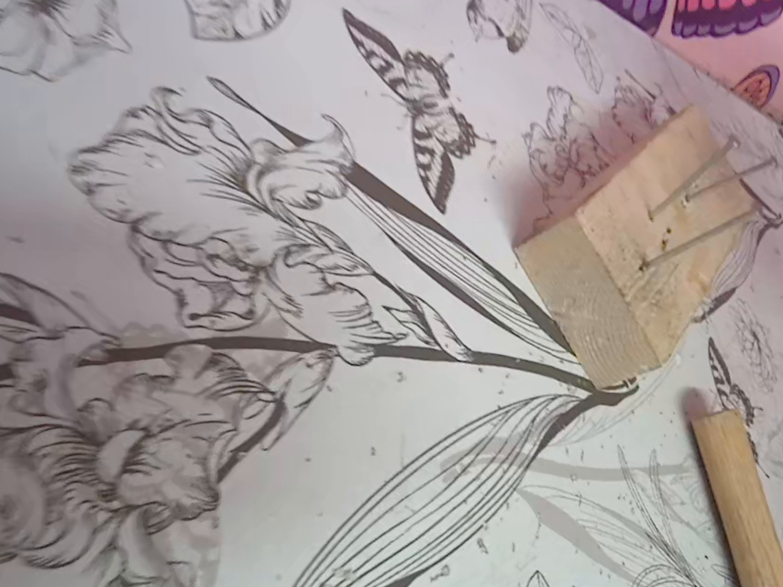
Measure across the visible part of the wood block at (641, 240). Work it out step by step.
True size ≈ 8.3 cm
Endpoints: (598, 189), (698, 307)
Size in pixels = sqrt((698 - 598)^2 + (307 - 189)^2) = 155 px
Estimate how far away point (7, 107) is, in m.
0.181
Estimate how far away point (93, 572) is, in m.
0.158
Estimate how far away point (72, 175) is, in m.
0.186
